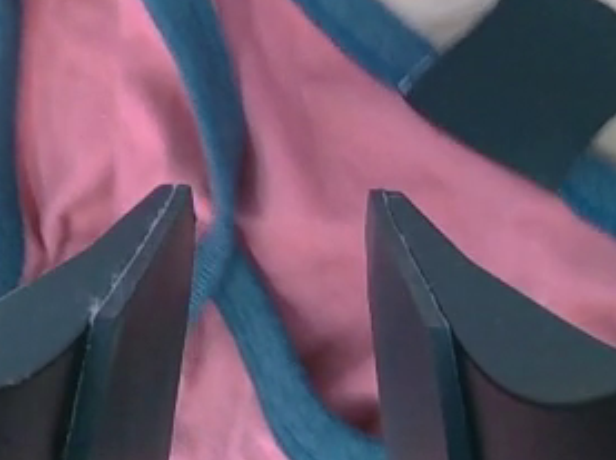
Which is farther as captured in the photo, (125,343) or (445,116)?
(445,116)

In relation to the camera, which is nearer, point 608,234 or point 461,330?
point 461,330

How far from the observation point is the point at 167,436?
0.128 m

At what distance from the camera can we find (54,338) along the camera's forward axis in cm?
8.4

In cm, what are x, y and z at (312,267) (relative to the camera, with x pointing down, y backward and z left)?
(0.9, -21.9, -0.1)

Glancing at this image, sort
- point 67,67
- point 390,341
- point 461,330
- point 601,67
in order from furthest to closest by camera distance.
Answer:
point 67,67
point 601,67
point 390,341
point 461,330

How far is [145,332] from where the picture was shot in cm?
10.5

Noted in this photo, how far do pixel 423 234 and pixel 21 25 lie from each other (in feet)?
0.511

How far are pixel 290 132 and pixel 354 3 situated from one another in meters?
0.036

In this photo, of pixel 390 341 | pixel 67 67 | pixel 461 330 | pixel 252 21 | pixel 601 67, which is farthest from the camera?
pixel 67 67

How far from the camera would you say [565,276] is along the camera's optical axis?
197mm

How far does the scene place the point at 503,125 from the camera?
0.193m

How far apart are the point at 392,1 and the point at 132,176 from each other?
8.2 centimetres

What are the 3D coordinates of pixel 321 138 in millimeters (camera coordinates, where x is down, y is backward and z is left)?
(-22, -211, -3)

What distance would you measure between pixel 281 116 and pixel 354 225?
0.105 ft

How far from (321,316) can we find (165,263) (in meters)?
0.105

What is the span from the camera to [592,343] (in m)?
0.086

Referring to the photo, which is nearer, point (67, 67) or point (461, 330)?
point (461, 330)

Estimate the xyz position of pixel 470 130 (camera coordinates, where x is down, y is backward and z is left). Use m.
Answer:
(-0.023, -0.196, -0.036)

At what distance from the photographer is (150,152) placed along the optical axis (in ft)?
0.724

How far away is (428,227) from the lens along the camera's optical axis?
0.410ft

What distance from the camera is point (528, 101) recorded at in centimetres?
19.0

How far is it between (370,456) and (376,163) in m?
0.068
